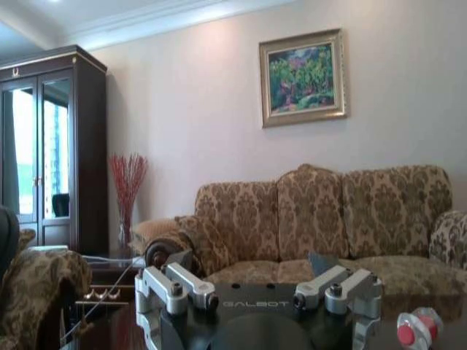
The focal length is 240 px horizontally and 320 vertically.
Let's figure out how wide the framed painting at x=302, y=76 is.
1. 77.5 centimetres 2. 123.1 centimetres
1. 77.5 centimetres
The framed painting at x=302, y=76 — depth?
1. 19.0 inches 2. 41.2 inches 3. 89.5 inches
3. 89.5 inches
